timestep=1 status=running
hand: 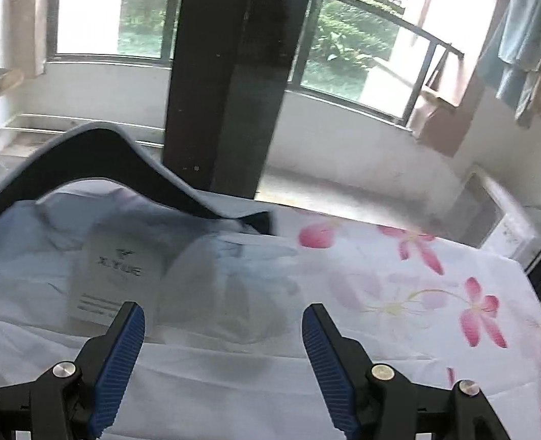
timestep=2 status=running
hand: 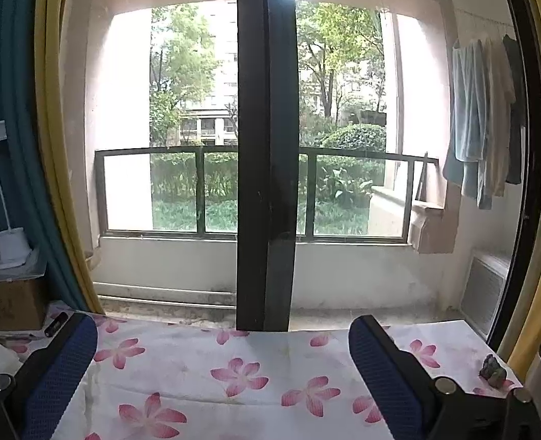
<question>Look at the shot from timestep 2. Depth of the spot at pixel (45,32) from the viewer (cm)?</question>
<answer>40.3 cm</answer>
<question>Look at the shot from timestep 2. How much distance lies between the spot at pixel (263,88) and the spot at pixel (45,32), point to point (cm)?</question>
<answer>45.4 cm</answer>
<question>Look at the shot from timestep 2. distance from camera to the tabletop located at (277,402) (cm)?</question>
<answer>44.6 cm</answer>
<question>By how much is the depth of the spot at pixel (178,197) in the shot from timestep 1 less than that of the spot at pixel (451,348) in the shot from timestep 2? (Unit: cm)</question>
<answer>31.9 cm</answer>
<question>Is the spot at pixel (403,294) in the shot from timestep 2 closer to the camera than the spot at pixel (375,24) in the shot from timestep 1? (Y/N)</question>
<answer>N</answer>
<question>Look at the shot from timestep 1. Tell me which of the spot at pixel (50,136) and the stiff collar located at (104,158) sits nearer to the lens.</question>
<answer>the stiff collar located at (104,158)</answer>
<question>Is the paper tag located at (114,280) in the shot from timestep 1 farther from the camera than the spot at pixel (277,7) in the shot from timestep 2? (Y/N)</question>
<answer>N</answer>
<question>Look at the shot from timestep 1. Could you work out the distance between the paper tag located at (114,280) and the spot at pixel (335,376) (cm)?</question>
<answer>17.1 cm</answer>
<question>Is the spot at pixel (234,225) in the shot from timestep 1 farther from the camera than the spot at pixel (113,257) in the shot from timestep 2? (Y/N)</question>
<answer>N</answer>
